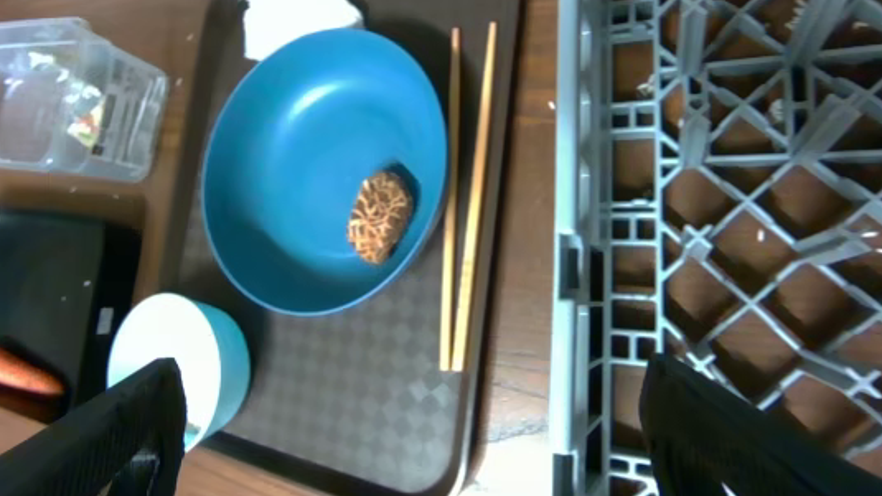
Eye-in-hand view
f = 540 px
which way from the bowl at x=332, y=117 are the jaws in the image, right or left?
right
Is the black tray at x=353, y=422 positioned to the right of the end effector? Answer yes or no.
no
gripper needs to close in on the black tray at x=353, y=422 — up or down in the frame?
down
